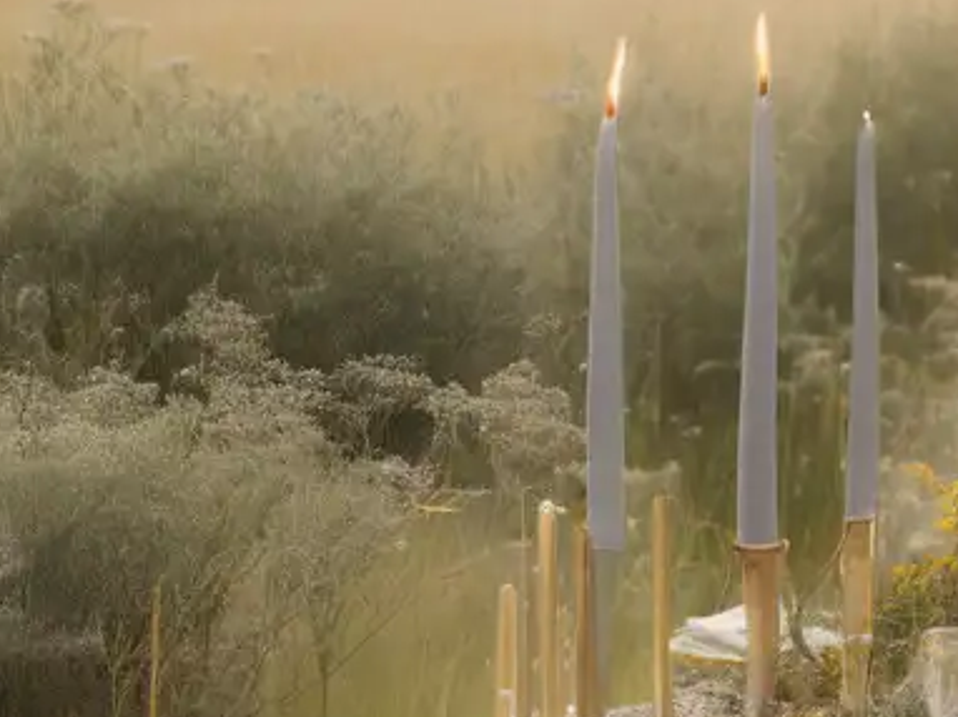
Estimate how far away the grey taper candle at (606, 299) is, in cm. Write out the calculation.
Opposite edges: (612, 57), (612, 554)
Physical size ≈ 28.4 cm
Apparent size = 554 - 57 = 497 px
Focal length ≈ 3900 px
Distance = focal length · physical size / apparent size = 3900 · 28.4 / 497 = 222.9 cm
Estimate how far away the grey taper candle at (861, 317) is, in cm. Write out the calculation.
Opposite edges: (874, 122), (861, 526)
Physical size ≈ 25.9 cm
Apparent size = √((874 - 861)² + (526 - 122)²) = 404 px
Distance = focal length · physical size / apparent size = 3900 · 25.9 / 404 = 250.0 cm
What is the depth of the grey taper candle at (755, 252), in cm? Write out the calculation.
Opposite edges: (759, 17), (759, 551)
Physical size ≈ 31.4 cm
Apparent size = 551 - 17 = 534 px
Distance = focal length · physical size / apparent size = 3900 · 31.4 / 534 = 229.3 cm
